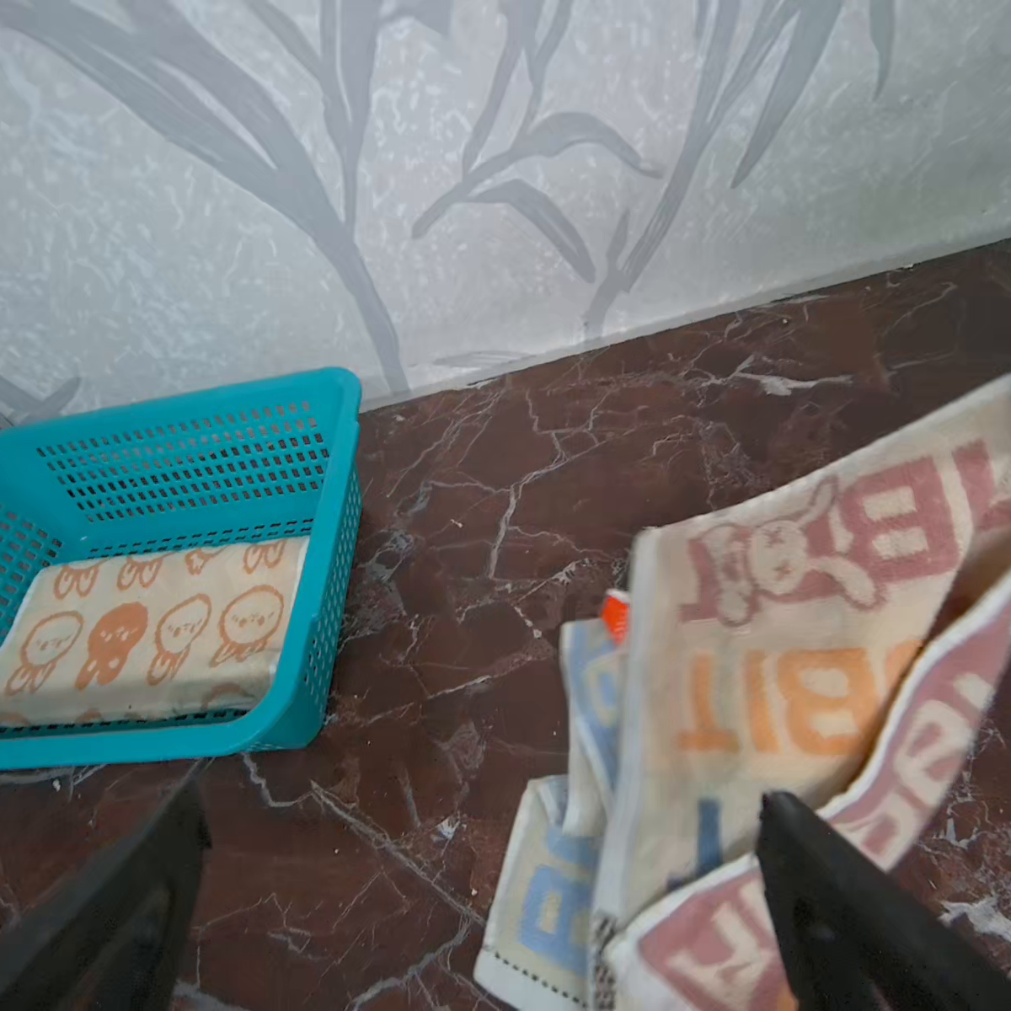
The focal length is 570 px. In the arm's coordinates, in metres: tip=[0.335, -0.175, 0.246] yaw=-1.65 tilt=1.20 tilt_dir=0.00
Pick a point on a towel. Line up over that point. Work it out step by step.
Towel: pixel (141, 637)
Going straight down, the gripper lands at: (571, 968)
Error right in the picture ≈ -0.300 m
Error up in the picture ≈ 0.192 m
Picture right, in the arm's axes = (cos(yaw), sin(yaw)) = (cos(-1.65), sin(-1.65)) = (-0.079, -0.997)
Picture up, in the arm's axes = (-sin(yaw), cos(yaw)) = (0.997, -0.079)
Move = error right × picture right + error up × picture up = -0.300 × (-0.079, -0.997) + 0.192 × (0.997, -0.079) = (0.215, 0.284) m
Target = tip + move = (0.335, -0.175) + (0.215, 0.284) = (0.550, 0.109) m
Distance to move = √(0.215² + 0.284²) = 0.356 m
Lined up to begin with (within 0.02 m)? 0.356 ≥ 0.02, so no
